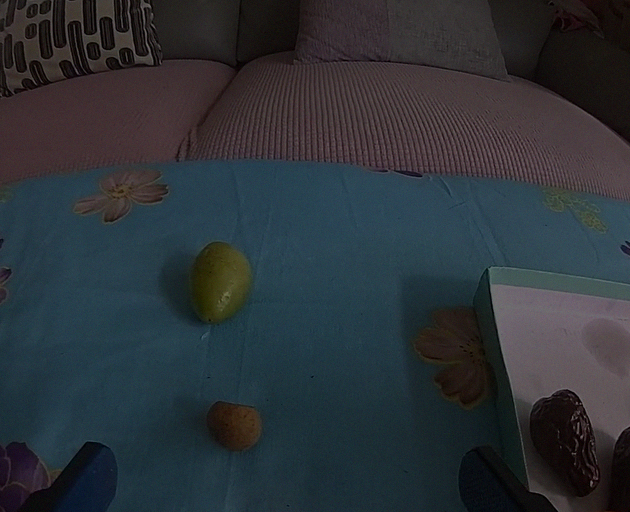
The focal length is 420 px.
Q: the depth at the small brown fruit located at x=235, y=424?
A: About 16.1 cm.
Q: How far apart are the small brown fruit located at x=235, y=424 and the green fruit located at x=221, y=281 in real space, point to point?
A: roughly 8.5 cm
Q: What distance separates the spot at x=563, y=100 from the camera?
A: That's 66.2 cm.
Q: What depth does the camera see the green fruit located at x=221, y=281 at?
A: The camera is 22.2 cm from the green fruit located at x=221, y=281.
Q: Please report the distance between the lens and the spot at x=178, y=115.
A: I'd say 54.1 cm.
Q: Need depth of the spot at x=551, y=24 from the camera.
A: I'd estimate 80.6 cm.
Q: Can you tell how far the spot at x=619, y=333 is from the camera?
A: It's about 23.3 cm away.
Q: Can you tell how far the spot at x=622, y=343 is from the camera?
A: Close to 22.7 cm.
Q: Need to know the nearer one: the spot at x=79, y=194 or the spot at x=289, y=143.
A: The spot at x=79, y=194 is nearer the lens.
